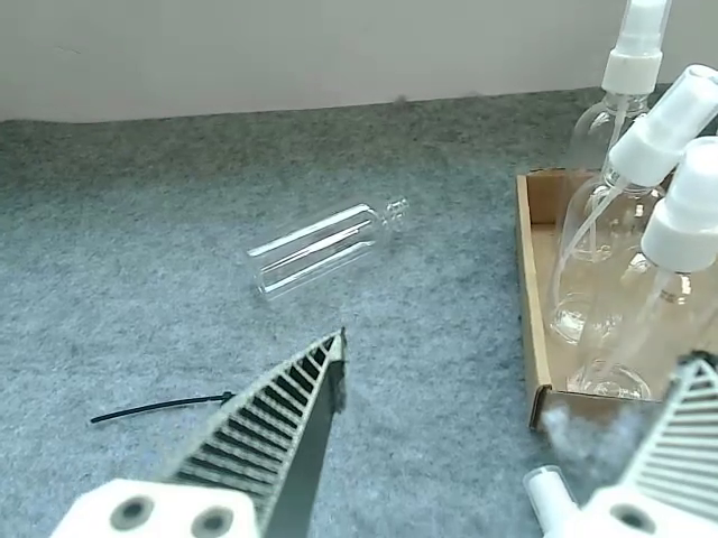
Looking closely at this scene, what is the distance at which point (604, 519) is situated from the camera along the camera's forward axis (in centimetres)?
6.7

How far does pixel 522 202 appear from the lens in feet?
0.98

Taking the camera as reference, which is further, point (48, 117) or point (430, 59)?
point (48, 117)

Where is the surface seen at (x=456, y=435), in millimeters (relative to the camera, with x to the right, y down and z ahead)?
(47, 81, 246)

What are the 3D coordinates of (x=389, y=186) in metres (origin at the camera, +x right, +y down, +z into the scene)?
(0.024, -0.063, 0.386)

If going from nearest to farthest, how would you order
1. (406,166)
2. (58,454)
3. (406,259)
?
(58,454)
(406,259)
(406,166)

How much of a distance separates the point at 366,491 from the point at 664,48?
42.0cm

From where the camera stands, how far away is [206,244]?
36.8cm

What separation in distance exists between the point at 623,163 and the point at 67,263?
36.3cm

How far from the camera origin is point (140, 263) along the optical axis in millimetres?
362

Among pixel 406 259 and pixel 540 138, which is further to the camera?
pixel 540 138

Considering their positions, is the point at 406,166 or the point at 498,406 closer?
the point at 498,406

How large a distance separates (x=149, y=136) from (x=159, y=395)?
0.29 meters

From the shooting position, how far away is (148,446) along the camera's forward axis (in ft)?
0.86

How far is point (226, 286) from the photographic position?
1.102 ft

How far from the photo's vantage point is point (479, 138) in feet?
1.36

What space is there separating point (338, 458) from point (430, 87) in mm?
342

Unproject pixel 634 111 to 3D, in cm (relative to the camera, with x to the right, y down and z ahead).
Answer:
(13.3, -7.6, 24.4)

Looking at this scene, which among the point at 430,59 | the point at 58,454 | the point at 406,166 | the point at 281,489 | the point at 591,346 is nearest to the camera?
the point at 281,489

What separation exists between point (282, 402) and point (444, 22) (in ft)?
1.32

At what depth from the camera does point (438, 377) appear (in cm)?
26.9

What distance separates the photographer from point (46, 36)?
18.21 inches

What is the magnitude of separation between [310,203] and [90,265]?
0.17 meters
